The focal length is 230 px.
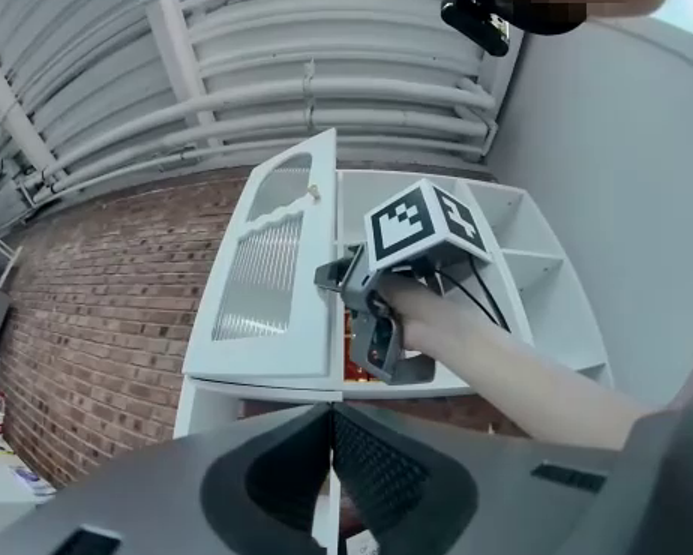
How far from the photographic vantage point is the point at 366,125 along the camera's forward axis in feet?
3.597

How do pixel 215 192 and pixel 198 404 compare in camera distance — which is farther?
pixel 215 192

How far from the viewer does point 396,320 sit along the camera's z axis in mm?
194

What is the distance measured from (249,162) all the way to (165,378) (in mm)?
1291

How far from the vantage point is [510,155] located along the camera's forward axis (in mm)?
1153

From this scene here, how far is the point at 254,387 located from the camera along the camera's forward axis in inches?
13.57

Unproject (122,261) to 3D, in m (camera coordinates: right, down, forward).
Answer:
(-1.164, -0.099, 0.866)

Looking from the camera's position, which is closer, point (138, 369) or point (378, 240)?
point (378, 240)

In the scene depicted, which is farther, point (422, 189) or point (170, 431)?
point (170, 431)

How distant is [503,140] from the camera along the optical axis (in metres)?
1.196

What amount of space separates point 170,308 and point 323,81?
1.244m

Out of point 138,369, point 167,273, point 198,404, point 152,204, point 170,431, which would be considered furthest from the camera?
point 152,204

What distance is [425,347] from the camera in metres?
0.188

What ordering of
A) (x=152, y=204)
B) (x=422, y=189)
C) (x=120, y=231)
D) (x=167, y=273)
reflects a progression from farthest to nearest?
(x=152, y=204)
(x=120, y=231)
(x=167, y=273)
(x=422, y=189)

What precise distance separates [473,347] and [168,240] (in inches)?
50.30

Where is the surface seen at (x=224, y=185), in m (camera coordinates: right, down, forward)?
(-0.708, -0.554, 1.176)

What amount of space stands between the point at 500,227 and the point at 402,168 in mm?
688

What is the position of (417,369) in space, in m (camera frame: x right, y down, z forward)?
(0.069, 0.088, 0.204)

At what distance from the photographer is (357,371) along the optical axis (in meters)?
0.435

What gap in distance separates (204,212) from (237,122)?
542 millimetres

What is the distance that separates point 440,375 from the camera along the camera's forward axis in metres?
0.585

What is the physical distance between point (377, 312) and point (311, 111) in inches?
49.22

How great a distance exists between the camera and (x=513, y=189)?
0.721 meters
